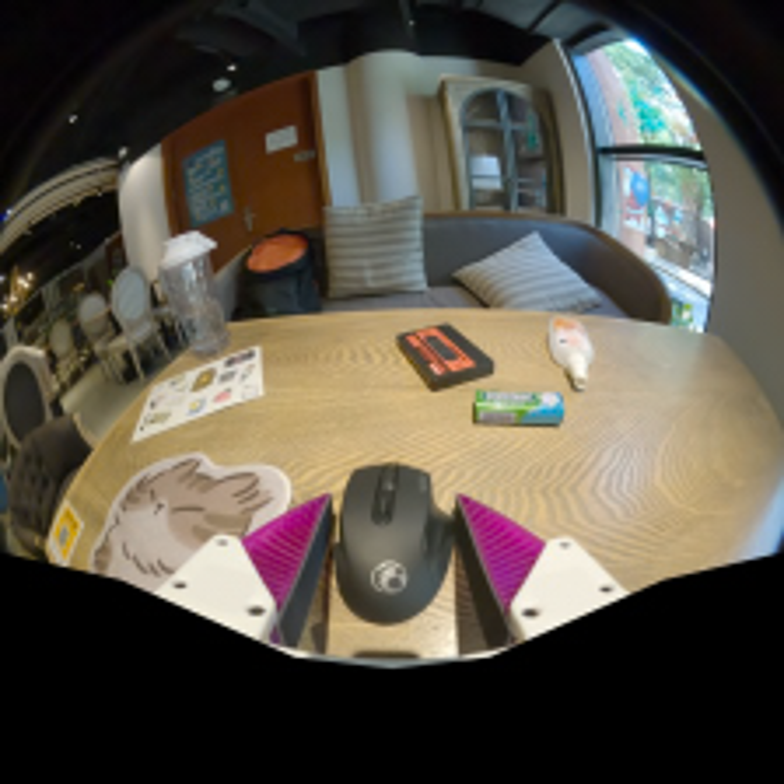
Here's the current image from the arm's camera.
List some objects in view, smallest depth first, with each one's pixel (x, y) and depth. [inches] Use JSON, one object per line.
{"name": "cat-shaped mouse pad", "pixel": [169, 509], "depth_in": 8.5}
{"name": "green and blue box", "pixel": [488, 407], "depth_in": 10.7}
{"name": "white glue bottle", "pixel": [568, 341], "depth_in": 13.5}
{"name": "clear plastic cup", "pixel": [187, 271], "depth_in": 14.8}
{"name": "white sticker sheet", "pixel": [236, 379], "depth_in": 15.6}
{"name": "gray sofa", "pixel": [628, 288], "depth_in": 35.1}
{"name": "striped pillow", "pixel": [526, 274], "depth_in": 39.8}
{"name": "black bag", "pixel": [288, 288], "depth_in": 44.3}
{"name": "striped pillow", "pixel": [372, 246], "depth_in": 46.1}

